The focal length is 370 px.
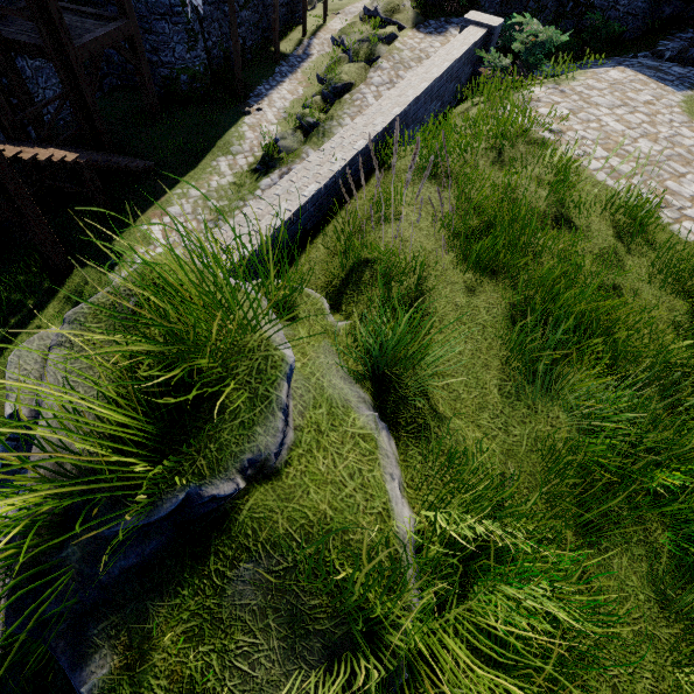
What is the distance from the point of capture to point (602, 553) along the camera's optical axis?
2.61 metres

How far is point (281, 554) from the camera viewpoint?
1.89 m

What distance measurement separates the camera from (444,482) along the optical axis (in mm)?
2674

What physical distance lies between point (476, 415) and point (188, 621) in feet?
7.83

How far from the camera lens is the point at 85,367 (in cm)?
233

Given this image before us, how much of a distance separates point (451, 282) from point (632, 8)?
16.4 meters

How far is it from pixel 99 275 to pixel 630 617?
1108cm

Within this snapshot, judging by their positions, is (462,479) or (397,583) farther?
(462,479)

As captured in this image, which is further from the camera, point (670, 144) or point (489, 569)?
point (670, 144)

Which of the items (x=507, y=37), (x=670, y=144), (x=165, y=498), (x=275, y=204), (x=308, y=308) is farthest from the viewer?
(x=507, y=37)

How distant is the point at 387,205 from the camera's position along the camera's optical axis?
465 cm

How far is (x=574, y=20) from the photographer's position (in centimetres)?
1421

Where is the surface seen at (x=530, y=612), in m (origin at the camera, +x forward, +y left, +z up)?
(2.35, -1.14, -1.66)

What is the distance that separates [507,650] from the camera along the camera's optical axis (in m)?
2.08

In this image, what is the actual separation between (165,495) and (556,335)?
10.6 ft

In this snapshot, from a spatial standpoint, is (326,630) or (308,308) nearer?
(326,630)

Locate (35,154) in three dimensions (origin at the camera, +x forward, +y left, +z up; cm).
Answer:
(791, 668, 412)

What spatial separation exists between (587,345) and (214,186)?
11.8m

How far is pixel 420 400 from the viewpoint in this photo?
10.0 feet

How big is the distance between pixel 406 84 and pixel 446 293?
5.68 meters

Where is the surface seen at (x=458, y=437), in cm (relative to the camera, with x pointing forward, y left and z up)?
(291, -87, -71)

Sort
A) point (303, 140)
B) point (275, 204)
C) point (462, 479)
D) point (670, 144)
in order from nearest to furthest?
point (462, 479), point (275, 204), point (670, 144), point (303, 140)

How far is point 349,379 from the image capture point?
292 cm
